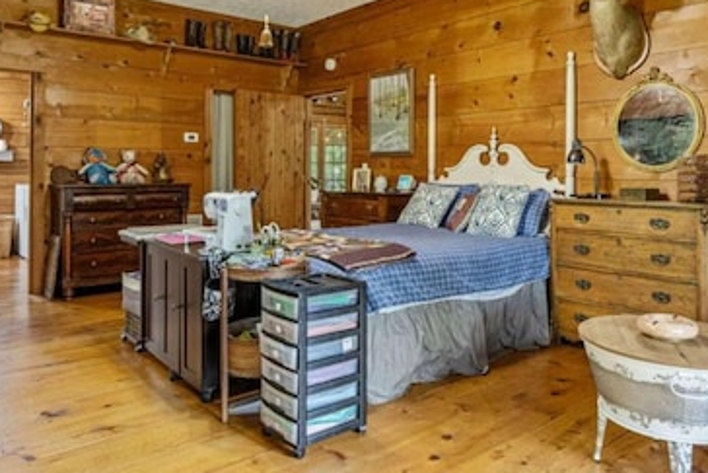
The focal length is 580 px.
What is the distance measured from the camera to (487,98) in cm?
458

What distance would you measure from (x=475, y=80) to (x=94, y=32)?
3593mm

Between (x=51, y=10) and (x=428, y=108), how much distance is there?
11.7 feet

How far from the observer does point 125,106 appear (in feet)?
19.1

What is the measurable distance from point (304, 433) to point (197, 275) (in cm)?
91

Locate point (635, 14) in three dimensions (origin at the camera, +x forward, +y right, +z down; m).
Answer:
(3.45, 1.80, -1.42)

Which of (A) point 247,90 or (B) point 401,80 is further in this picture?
(A) point 247,90

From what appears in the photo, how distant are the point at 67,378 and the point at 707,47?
410 centimetres

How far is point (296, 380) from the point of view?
2392 millimetres

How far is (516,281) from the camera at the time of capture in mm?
3462

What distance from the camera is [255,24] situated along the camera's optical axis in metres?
6.46

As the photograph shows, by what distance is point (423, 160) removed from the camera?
524 centimetres

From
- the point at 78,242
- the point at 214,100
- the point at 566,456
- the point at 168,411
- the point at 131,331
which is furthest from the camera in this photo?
the point at 214,100

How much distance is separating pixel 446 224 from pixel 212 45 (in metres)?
3.51

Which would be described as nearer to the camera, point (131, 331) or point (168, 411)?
point (168, 411)

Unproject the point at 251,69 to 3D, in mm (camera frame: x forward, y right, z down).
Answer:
(6503, -1144, -1918)

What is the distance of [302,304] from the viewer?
7.72ft

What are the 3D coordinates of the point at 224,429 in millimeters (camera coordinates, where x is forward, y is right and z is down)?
(2690, -552, 823)

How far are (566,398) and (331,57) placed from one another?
14.8 ft

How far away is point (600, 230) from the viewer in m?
3.38

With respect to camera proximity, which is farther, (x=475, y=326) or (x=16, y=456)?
(x=475, y=326)

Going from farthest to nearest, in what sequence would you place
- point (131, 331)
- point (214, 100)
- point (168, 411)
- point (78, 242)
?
point (214, 100)
point (78, 242)
point (131, 331)
point (168, 411)

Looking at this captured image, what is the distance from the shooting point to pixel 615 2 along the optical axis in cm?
336
